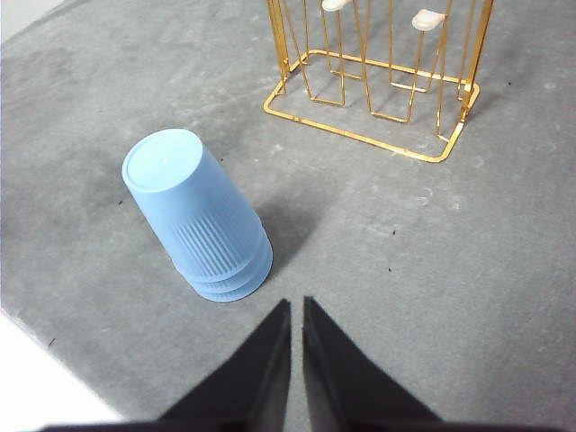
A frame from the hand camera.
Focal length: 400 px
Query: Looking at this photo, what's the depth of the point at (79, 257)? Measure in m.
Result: 0.425
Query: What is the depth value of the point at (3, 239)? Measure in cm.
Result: 45.8
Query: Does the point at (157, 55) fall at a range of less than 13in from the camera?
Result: nope
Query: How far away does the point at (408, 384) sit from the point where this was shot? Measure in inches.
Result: 12.0
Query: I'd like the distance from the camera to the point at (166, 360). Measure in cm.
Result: 34.7
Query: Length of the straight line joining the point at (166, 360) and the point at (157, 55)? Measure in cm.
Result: 46.8
